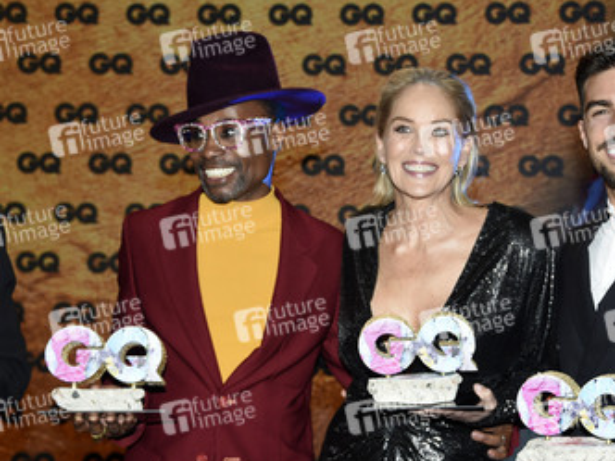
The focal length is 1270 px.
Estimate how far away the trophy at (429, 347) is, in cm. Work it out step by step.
Edges: (357, 348), (475, 348)
Actual size: about 18.2 cm
Apparent size = 475 - 357 = 118 px
Depth = focal length * actual size / apparent size = 1270 * 18.2 / 118 = 195.9 cm
